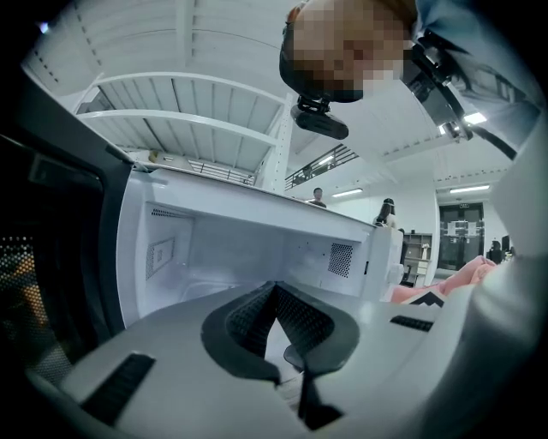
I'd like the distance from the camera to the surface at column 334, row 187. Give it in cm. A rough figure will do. 418cm
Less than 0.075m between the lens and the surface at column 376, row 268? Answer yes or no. No
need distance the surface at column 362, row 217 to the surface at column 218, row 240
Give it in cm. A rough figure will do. 424cm
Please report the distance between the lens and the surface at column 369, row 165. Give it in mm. 2611mm
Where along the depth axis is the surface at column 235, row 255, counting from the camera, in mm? 353mm
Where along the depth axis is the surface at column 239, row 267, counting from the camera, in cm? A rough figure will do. 36cm
